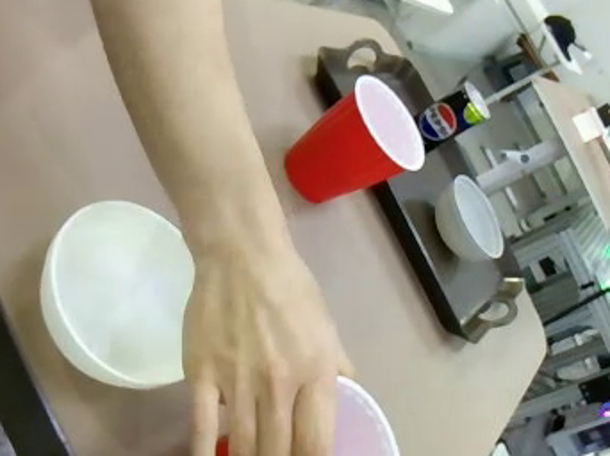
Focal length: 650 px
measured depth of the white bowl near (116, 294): 36.2 centimetres
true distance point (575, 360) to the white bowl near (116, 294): 237.1 centimetres
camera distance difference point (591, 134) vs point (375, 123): 167.5 centimetres
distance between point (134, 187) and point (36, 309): 13.2 centimetres
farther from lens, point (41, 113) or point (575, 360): point (575, 360)
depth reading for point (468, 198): 78.3 centimetres
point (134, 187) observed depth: 45.7 centimetres
